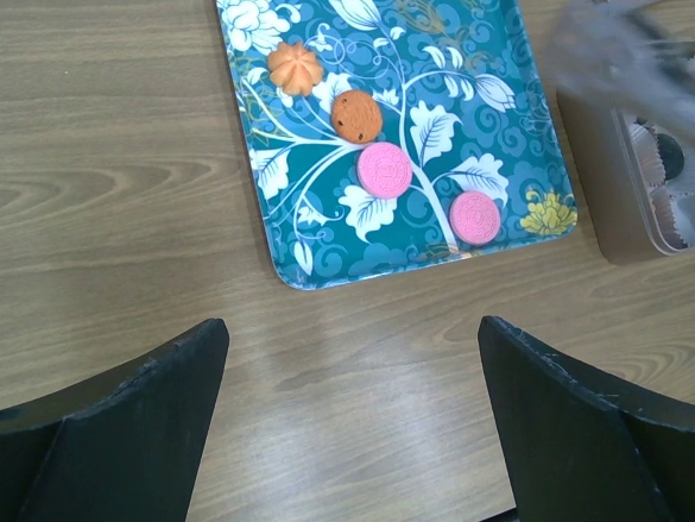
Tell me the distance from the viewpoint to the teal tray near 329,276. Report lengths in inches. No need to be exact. 13 inches
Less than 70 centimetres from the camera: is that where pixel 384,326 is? yep
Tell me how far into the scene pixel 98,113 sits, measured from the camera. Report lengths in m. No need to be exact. 0.32 metres
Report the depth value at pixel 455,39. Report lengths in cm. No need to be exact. 41 centimetres
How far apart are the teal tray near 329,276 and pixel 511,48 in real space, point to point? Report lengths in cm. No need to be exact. 27 centimetres
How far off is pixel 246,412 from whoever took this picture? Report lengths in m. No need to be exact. 0.31 metres
